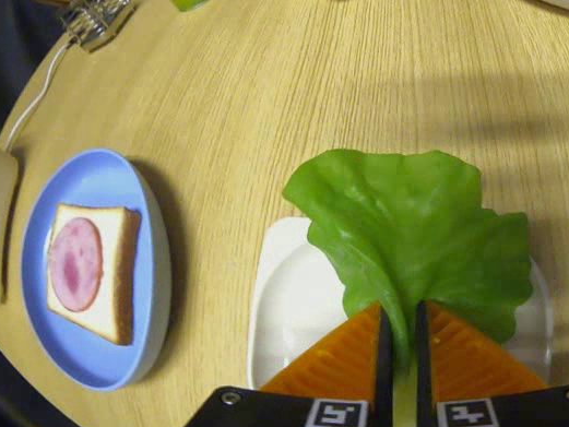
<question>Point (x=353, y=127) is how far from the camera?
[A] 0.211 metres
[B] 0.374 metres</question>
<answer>[A] 0.211 metres</answer>
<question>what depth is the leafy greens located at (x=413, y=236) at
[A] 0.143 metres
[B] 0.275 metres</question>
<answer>[A] 0.143 metres</answer>
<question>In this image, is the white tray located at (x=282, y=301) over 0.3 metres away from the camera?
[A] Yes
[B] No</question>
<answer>[B] No</answer>
